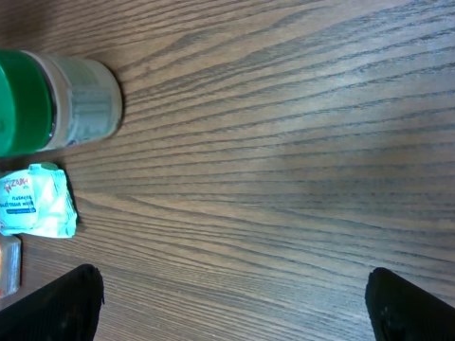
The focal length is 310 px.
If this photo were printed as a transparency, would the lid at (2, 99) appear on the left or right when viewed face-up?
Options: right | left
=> left
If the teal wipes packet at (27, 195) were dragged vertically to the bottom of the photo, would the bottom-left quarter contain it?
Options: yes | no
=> yes
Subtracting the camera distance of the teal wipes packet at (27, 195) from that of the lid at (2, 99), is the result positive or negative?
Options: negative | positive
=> negative
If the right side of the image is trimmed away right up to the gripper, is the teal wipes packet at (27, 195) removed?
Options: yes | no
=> no
